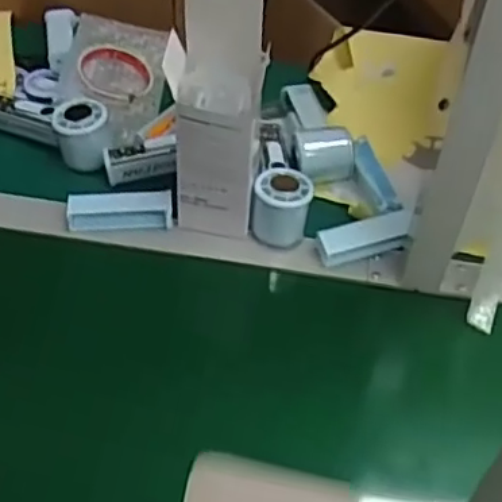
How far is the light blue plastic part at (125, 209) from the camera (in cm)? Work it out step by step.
Edge pixels: (66, 213), (172, 209)
Actual size ≈ 10.5 cm
Apparent size = √((172 − 66)² + (213 − 209)²) = 106 px
Focal length ≈ 750 px
Distance from the camera = focal length × actual size / apparent size = 750 × 10.5 / 106 = 74.3 cm
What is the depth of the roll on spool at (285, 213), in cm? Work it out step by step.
Edge pixels: (282, 167), (282, 248)
Actual size ≈ 8.1 cm
Apparent size = 248 − 167 = 81 px
Distance from the camera = focal length × actual size / apparent size = 750 × 8.1 / 81 = 75.0 cm
